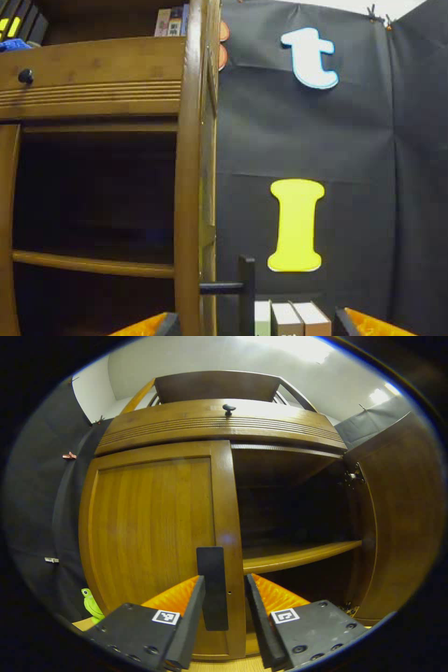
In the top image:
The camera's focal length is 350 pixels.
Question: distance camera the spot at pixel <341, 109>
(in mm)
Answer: 1110 mm

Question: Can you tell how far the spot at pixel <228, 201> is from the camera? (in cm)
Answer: 104.4 cm

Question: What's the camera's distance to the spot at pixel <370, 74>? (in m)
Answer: 1.150 m

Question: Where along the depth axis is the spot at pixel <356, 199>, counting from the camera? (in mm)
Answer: 1046 mm

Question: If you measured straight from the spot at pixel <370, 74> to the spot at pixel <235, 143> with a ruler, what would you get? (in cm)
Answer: 59.8 cm

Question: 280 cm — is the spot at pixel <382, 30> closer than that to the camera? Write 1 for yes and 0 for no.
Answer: 1

